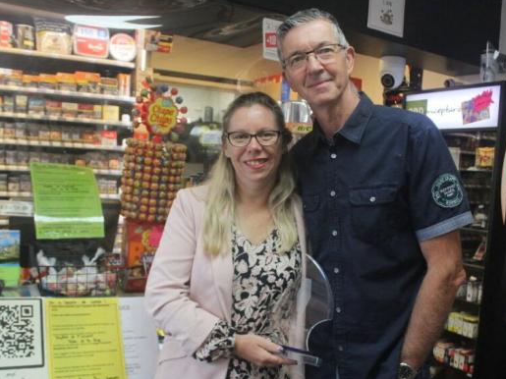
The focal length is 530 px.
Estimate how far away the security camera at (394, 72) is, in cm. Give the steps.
Edge pixels: (391, 55), (391, 89)
Real span ≈ 26.0 cm
Span in pixels = 89 − 55 = 34 px
Depth = focal length × real span ÷ span in pixels = 530 × 26.0 ÷ 34 = 405.3 cm
